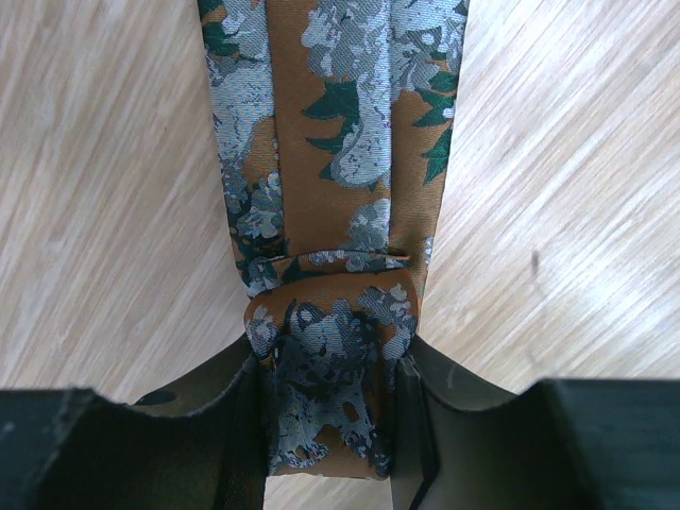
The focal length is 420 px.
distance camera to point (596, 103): 4.9 in
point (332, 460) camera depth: 4.4 in
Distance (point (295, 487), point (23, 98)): 7.5 in
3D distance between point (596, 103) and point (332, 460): 5.1 in
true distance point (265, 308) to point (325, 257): 1.0 in
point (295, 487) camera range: 7.9 in
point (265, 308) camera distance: 4.2 in
